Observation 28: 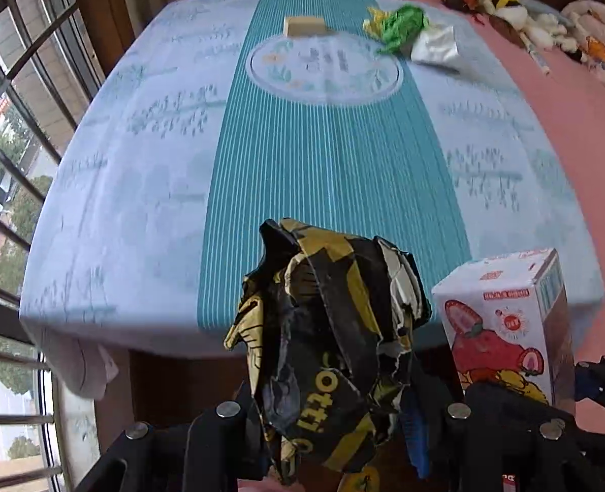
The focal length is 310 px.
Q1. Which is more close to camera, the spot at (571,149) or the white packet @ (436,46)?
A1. white packet @ (436,46)

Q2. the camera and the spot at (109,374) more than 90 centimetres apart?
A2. No.

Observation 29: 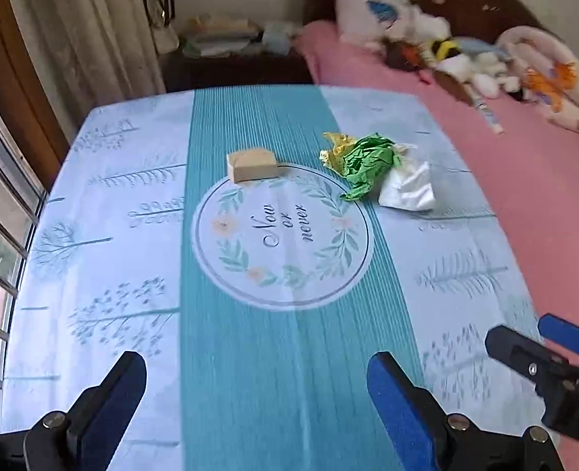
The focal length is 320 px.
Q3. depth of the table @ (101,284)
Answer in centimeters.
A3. 29.3

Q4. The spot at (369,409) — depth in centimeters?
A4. 24.7

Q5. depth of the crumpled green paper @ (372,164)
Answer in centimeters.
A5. 33.8

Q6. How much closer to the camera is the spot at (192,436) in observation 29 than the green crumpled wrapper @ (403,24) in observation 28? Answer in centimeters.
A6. 11.2

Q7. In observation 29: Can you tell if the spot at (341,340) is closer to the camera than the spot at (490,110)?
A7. Yes.

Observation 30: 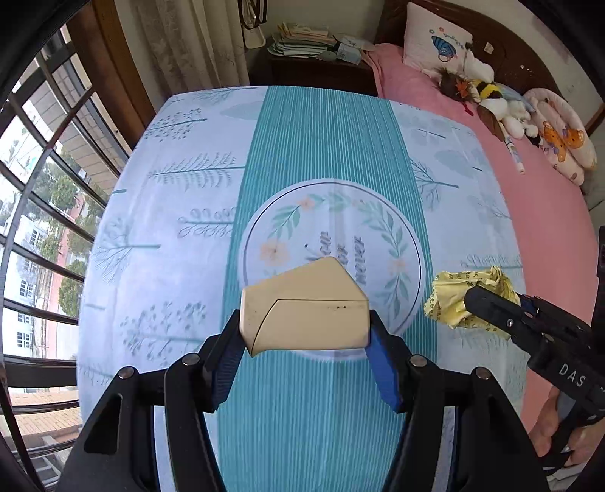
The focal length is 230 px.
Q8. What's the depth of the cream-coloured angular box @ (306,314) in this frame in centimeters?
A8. 10.2

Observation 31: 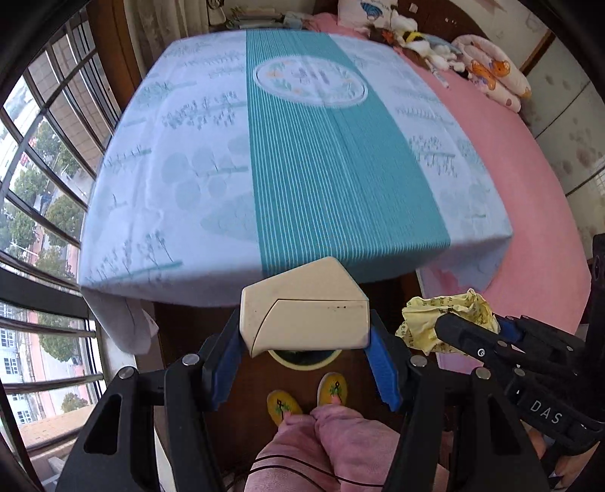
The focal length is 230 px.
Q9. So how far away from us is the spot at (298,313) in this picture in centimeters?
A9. 10.2

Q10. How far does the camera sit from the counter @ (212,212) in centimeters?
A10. 21.8

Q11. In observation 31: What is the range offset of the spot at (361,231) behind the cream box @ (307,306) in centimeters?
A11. 13.2

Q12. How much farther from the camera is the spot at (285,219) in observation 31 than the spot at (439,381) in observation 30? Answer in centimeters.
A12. 16.5

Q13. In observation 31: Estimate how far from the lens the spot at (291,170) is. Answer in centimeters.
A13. 24.6

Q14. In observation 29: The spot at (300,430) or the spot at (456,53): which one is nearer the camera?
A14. spot at (300,430)

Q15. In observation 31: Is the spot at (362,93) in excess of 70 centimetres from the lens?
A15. No.

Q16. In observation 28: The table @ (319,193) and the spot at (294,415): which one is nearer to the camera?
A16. spot at (294,415)

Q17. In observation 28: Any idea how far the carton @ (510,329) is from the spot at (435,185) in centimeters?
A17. 21.0

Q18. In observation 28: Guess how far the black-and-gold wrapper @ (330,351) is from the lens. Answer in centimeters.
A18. 6.8

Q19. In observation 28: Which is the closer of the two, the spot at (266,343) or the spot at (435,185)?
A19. spot at (266,343)

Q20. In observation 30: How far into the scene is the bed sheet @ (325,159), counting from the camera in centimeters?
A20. 28.6

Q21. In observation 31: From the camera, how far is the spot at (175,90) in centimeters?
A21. 27.5

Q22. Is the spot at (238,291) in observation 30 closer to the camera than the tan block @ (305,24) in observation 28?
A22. Yes.

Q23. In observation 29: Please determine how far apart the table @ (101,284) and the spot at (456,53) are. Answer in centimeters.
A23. 129.6

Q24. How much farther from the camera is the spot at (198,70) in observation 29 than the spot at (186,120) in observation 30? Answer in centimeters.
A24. 70.0

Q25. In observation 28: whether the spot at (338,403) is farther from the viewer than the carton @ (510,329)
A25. No.

